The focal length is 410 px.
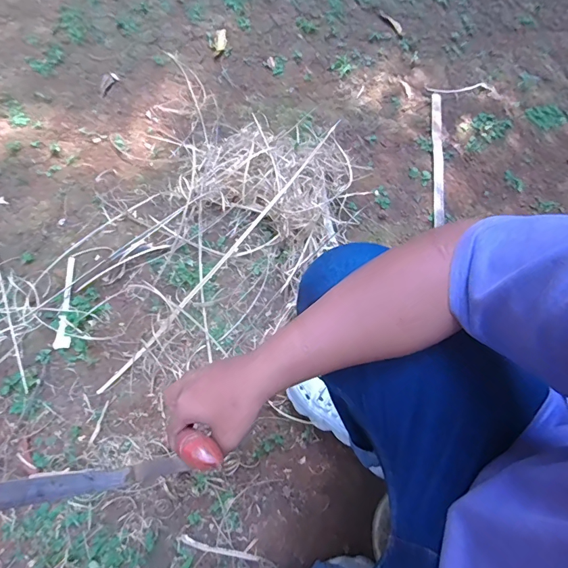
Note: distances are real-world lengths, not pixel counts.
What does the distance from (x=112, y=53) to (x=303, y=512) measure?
4.234 feet

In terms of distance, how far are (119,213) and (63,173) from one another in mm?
214

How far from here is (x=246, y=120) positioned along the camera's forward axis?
42.32 inches

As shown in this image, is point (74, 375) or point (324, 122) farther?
point (324, 122)

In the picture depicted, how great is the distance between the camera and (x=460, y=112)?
1108 mm

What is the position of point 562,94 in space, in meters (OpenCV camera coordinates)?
(0.795, -0.540, 1.155)

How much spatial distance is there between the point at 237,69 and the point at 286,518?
1145mm

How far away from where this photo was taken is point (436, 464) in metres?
0.400

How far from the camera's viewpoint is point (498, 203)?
3.271 ft

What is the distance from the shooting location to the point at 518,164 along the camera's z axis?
1045 mm

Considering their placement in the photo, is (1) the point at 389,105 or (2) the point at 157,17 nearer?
(1) the point at 389,105

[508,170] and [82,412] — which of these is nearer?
[82,412]

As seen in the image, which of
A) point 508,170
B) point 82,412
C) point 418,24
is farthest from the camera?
point 418,24

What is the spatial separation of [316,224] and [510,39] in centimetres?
95.2

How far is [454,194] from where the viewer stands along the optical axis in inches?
39.59

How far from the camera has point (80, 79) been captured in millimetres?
1138

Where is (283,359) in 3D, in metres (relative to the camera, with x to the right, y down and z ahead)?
(0.000, 0.068, 0.366)

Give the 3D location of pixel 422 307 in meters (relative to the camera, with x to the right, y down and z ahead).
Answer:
(0.115, 0.019, 0.337)

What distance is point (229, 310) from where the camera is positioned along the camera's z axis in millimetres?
851

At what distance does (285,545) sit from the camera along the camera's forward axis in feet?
2.307

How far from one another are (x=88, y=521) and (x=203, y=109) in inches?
38.24

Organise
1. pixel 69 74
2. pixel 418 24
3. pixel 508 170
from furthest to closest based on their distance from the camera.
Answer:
pixel 418 24
pixel 69 74
pixel 508 170

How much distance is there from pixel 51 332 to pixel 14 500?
501 mm
